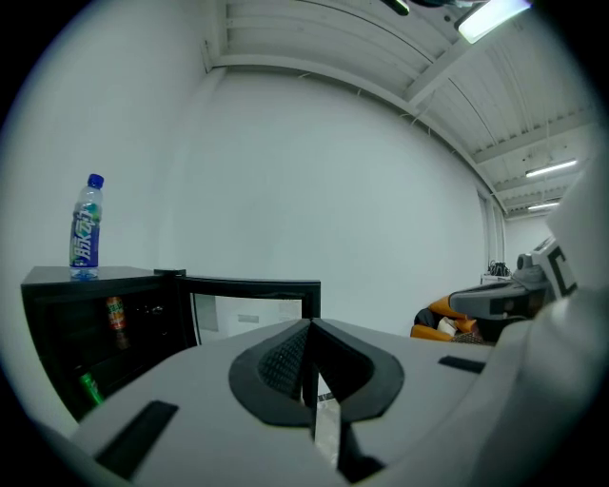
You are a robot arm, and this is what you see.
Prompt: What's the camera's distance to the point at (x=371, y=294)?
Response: around 85.8 cm

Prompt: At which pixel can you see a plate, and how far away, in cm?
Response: I can't spot any plate.

